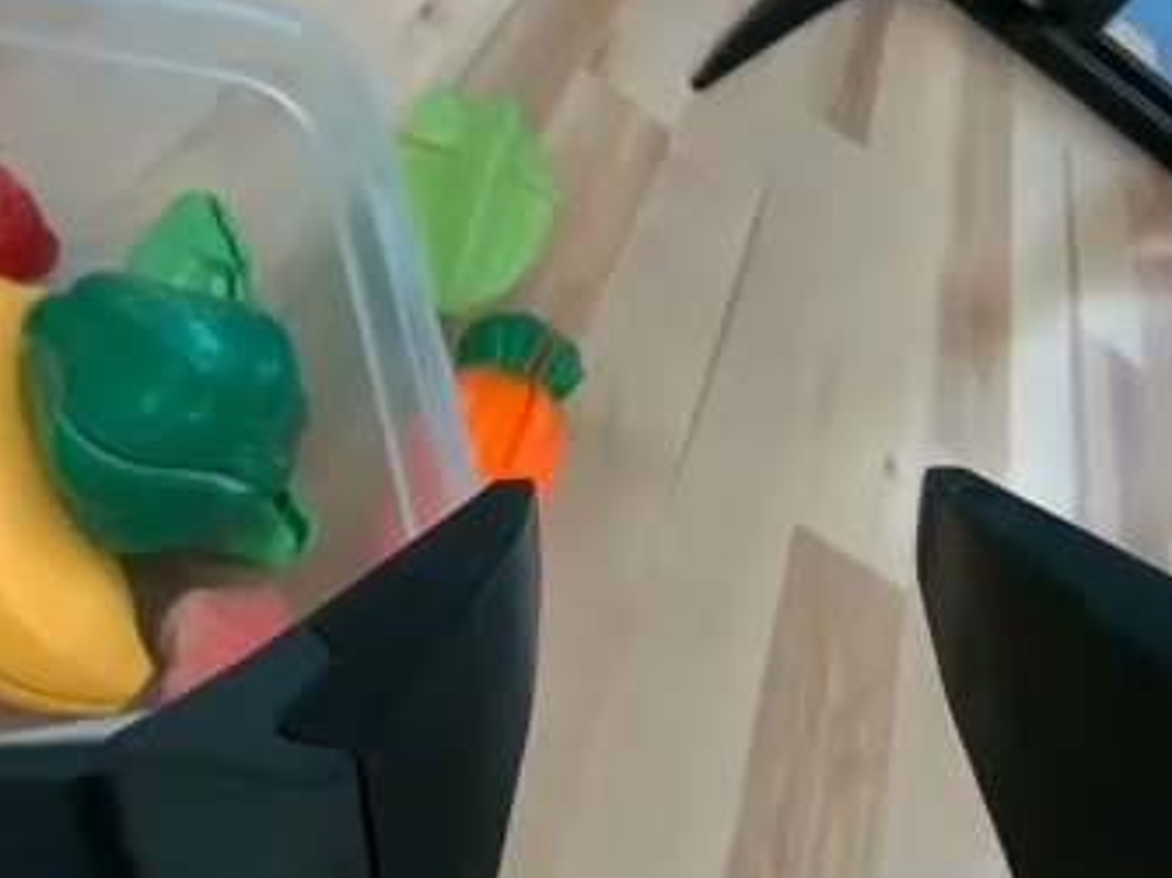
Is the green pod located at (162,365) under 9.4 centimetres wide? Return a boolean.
True

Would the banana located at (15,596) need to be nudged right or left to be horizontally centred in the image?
Right

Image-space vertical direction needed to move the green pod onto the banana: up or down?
Down

